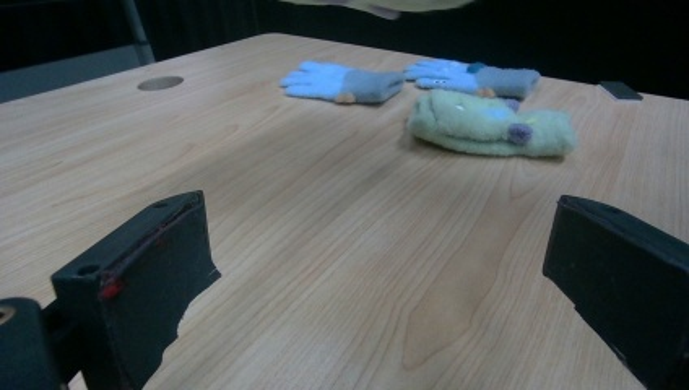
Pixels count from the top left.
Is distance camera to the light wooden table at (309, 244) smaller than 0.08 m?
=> no
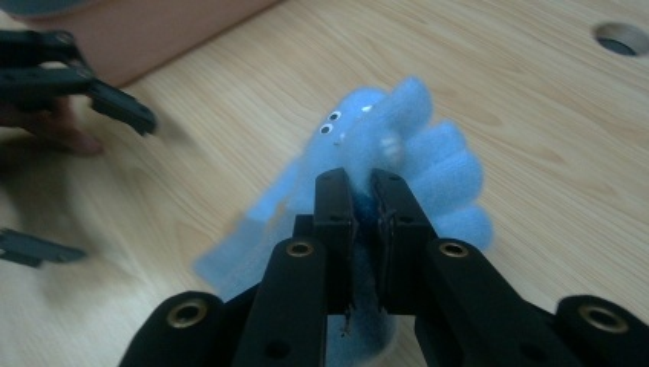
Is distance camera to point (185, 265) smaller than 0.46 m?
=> yes
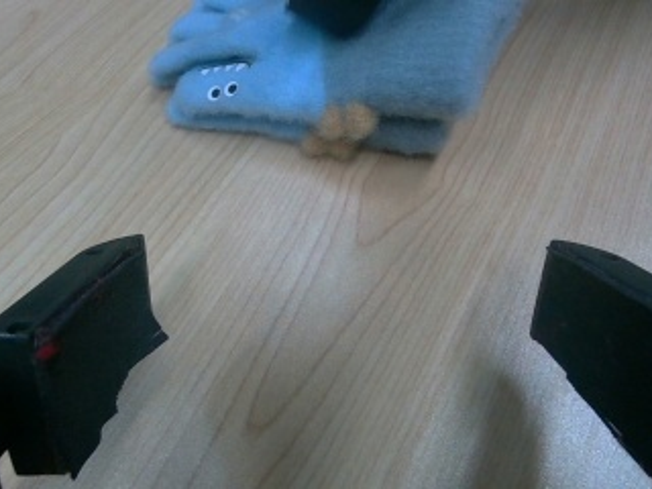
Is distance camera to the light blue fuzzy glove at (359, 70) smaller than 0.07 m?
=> no
